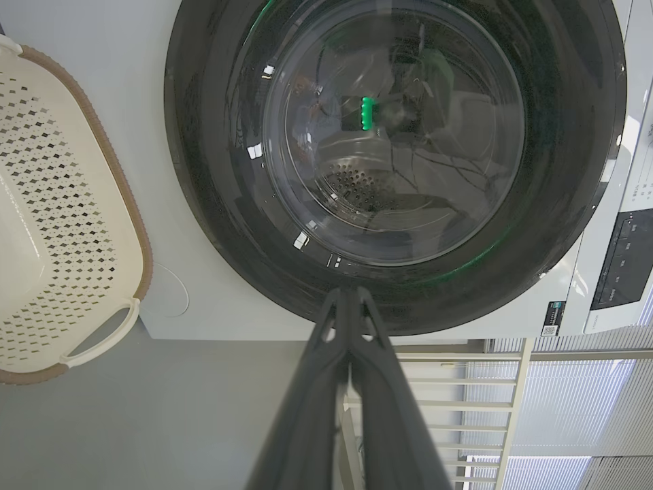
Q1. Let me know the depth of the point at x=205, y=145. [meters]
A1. It's about 0.359 meters away.

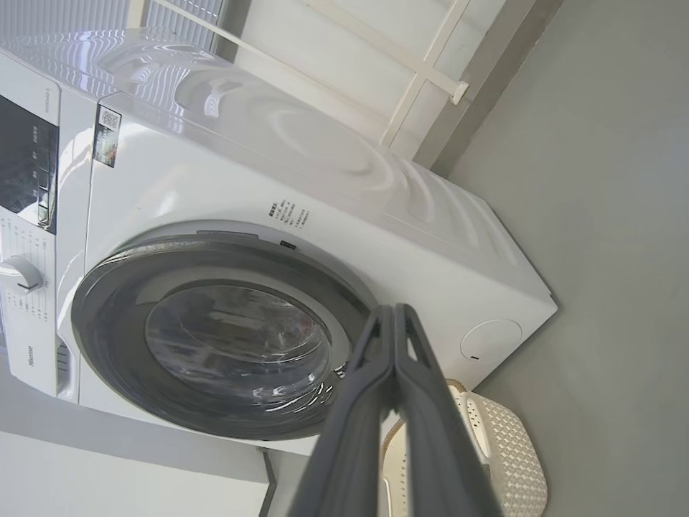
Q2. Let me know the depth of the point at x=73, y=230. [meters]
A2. It's about 0.425 meters away.

